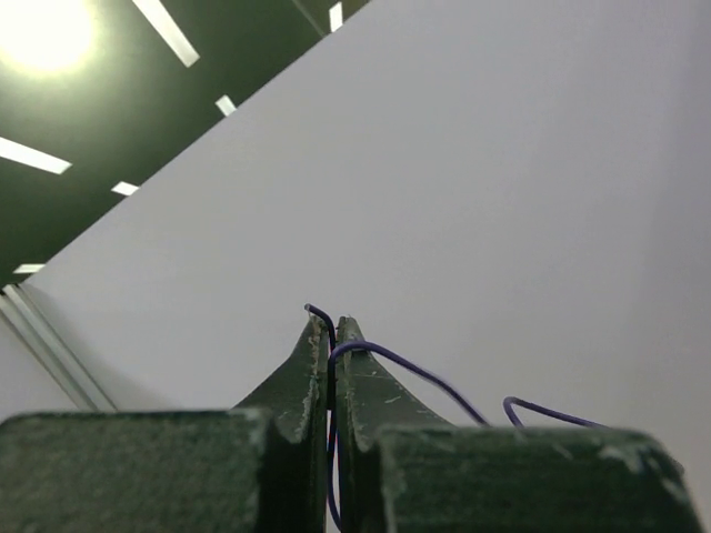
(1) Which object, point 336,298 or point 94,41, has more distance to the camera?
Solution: point 94,41
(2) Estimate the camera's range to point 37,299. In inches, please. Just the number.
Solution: 25.6
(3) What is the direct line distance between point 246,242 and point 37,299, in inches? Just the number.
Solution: 12.2
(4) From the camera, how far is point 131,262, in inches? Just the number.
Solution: 25.4
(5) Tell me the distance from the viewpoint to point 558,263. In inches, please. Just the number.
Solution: 25.6
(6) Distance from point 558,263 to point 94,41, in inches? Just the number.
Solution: 67.8
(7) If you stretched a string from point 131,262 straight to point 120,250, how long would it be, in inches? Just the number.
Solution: 0.9
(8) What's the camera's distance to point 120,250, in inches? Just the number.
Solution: 25.4
